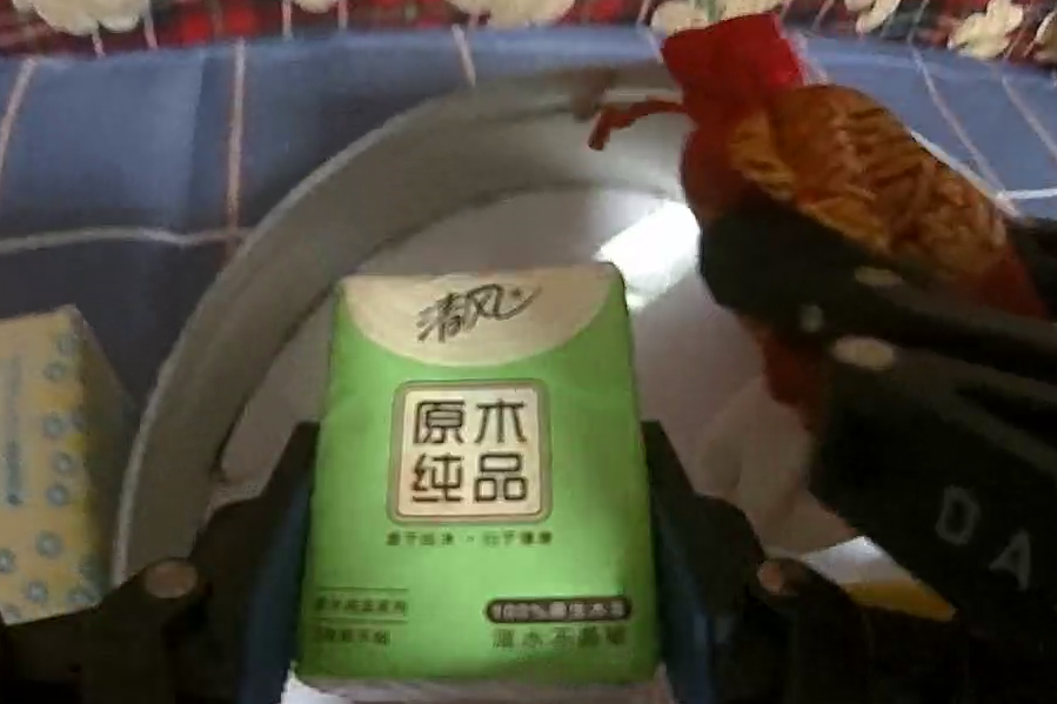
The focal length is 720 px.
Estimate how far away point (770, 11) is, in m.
0.335
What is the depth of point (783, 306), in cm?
11.0
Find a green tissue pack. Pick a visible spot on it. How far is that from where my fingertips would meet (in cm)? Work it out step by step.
Where the fingertips would meet: at (475, 447), depth ≈ 13.1 cm
Green tissue pack: at (481, 535), depth ≈ 9.0 cm
Ahead = object depth − fingertip depth = 9.0 − 13.1 = -4.1 cm
Right of the fingertips ≈ 0.1 cm
Down from the fingertips ≈ 0.2 cm
Distance = √(ahead² + right² + down²) = √((-4.1)² + 0.1² + 0.2²) = 4.1 cm
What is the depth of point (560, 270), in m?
0.117
